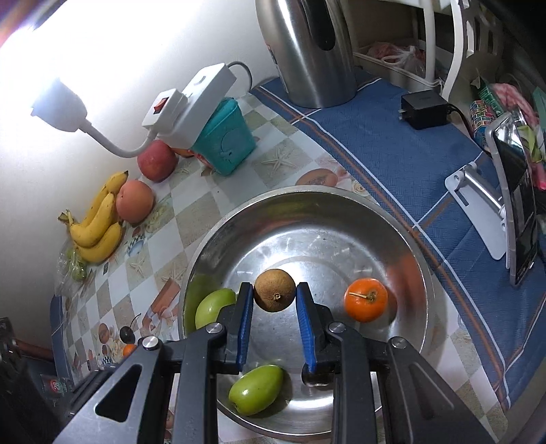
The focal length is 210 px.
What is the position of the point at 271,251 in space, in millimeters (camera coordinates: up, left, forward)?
(-17, 1, 218)

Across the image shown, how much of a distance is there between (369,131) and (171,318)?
0.357 m

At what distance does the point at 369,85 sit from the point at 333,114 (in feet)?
0.381

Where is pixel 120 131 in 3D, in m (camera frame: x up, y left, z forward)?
(0.207, 0.303, 0.299)

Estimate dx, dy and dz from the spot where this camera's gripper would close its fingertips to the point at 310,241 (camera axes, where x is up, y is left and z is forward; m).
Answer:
(0.030, -0.037, 0.079)

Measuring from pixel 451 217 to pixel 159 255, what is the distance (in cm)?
37.8

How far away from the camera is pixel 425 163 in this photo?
0.634ft

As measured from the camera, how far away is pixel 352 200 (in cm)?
17.4

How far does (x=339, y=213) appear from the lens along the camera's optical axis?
7.45 inches

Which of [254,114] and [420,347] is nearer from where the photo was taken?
[420,347]

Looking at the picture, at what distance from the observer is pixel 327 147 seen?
24.5 centimetres

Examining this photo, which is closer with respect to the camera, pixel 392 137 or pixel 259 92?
pixel 392 137

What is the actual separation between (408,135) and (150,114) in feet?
1.034

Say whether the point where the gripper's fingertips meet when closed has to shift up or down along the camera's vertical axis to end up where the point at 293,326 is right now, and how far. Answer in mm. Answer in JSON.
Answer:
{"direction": "down", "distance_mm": 50}

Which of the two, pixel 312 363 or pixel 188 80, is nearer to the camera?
pixel 312 363

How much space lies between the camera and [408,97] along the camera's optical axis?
194mm

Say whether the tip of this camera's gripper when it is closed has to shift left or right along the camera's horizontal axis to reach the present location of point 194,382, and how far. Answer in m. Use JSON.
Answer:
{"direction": "left", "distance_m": 0.025}

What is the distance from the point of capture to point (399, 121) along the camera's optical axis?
22.6 centimetres

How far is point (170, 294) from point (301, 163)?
239 millimetres

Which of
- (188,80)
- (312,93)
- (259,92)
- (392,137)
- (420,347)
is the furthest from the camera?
(259,92)

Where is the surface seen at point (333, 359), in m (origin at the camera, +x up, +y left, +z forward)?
(-0.048, -0.023, 0.067)

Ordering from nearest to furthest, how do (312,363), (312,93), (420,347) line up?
(312,363) < (420,347) < (312,93)

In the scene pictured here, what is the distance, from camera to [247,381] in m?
0.146

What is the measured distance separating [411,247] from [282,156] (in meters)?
0.193

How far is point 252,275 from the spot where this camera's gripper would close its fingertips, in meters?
0.090

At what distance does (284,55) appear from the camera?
8.59 inches

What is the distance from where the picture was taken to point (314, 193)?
0.191 meters
